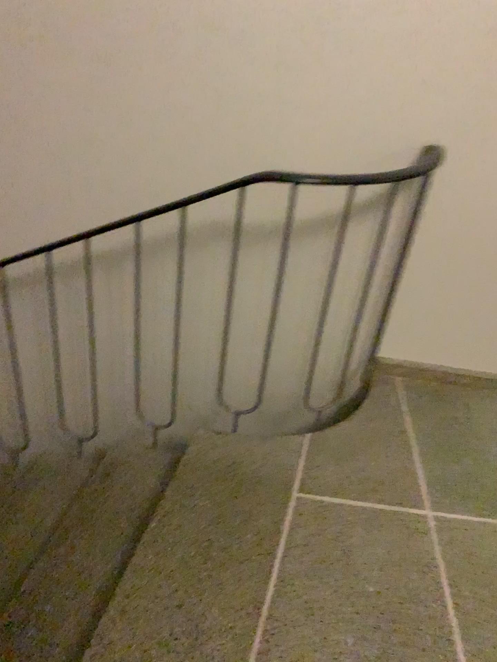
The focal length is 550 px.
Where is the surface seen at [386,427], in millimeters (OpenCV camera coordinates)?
(516, 384, 2051)

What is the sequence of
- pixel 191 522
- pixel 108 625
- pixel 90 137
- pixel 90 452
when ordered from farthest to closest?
pixel 90 452 → pixel 90 137 → pixel 191 522 → pixel 108 625

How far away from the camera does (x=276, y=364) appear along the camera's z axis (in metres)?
2.27

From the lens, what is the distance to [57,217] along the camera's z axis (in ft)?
6.68

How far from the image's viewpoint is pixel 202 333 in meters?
2.26

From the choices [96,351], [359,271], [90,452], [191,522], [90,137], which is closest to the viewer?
[191,522]

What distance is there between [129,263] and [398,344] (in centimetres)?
112

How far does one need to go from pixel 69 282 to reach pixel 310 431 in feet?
3.73

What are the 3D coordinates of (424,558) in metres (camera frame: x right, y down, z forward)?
(0.50, 0.66, 1.55)

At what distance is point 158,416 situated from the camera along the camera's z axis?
2.49 meters

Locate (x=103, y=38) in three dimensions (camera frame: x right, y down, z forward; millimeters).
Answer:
(-446, -884, 1701)

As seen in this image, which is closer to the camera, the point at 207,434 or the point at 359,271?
the point at 207,434

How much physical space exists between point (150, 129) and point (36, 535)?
4.54ft

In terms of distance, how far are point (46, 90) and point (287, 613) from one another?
1.72 m

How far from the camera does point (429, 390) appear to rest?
7.23 feet

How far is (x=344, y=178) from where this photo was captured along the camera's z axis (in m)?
1.85

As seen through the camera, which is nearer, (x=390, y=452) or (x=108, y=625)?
(x=108, y=625)

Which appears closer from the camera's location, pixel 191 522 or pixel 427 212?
pixel 191 522

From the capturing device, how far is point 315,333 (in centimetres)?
213

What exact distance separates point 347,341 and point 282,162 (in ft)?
2.55

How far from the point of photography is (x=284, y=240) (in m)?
1.75

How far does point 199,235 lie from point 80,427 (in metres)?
1.14

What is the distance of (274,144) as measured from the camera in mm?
1833
